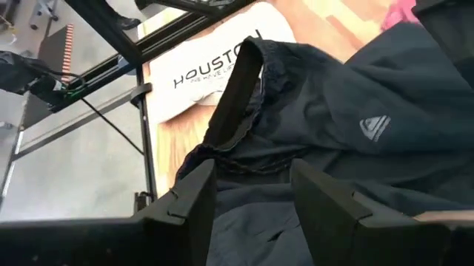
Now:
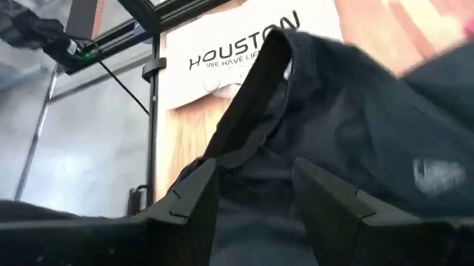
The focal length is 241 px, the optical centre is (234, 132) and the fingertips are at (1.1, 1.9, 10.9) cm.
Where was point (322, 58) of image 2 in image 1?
[286, 58]
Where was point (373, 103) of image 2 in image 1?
[329, 84]
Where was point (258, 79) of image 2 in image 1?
[239, 81]
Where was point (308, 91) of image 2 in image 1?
[280, 85]
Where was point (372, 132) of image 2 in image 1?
[330, 107]
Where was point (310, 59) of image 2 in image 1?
[277, 59]
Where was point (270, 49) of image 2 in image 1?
[247, 55]
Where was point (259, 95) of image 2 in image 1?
[241, 95]
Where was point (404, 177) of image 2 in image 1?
[357, 133]
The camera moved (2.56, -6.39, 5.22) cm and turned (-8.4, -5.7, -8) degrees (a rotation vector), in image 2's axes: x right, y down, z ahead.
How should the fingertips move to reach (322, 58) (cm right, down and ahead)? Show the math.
Match in image 1: (286, 58)
Lens distortion: small
Without the rotation = (286, 58) rotated by (8.4, 5.7, 8) degrees = (329, 25)
Shift in y = 25 − 58 = -33 px
Pixels from centre = 25 − 132 = -107 px
Depth = (focal length × move down − pixels from centre × move ahead) / shift = (241 × (-6.39) − (-107) × 5.22) / (-33) = (-1539.99 − (-558.54)) / (-33) = -981.45 / (-33) = 29.7 cm
Right of the camera = (x − centre x) × depth / focal length = (322 − 234) × 29.7 / 241 = 10.8 cm
Down from the camera = (y − centre y) × depth / focal length = (58 − 132) × 29.7 / 241 = -9.1 cm
From the fingertips = (right, down, depth) − fingertips = (10.8, -9.1, 29.7) − (1.1, 1.9, 10.9) = (9.7, -11.0, 18.8) cm
Would closing now pinch that exact spot? no
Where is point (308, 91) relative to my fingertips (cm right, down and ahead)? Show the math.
Match in image 1: (280, 85)
Lens distortion: small
Without the rotation = (280, 85) rotated by (8.4, 5.7, 8) degrees = (317, 54)
Shift in y = 54 − 91 = -37 px
Pixels from centre = 54 − 132 = -78 px
Depth = (focal length × move down − pixels from centre × move ahead) / shift = (241 × (-6.39) − (-78) × 5.22) / (-37) = (-1539.99 − (-407.16)) / (-37) = -1132.83 / (-37) = 30.6 cm
Right of the camera = (x − centre x) × depth / focal length = (308 − 234) × 30.6 / 241 = 9.4 cm
Down from the camera = (y − centre y) × depth / focal length = (91 − 132) × 30.6 / 241 = -5.2 cm
From the fingertips = (right, down, depth) − fingertips = (9.4, -5.2, 30.6) − (1.1, 1.9, 10.9) = (8.3, -7.1, 19.7) cm
Would closing now pinch that exact spot? no
